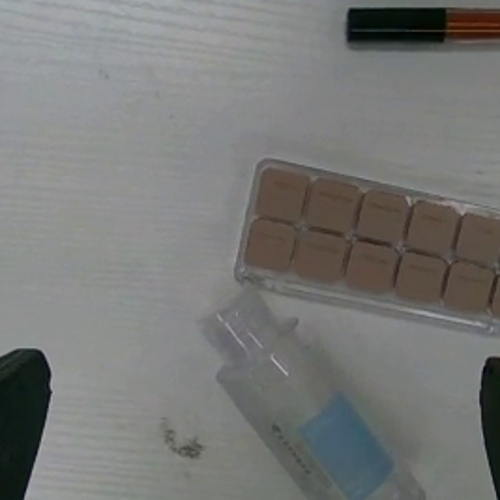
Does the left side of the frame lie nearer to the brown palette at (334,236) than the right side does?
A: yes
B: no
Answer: B
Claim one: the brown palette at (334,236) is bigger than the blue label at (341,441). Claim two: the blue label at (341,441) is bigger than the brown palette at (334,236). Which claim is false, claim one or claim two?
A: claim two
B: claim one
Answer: A
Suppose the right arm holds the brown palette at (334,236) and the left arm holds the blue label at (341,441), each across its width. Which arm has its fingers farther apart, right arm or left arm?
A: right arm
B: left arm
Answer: A
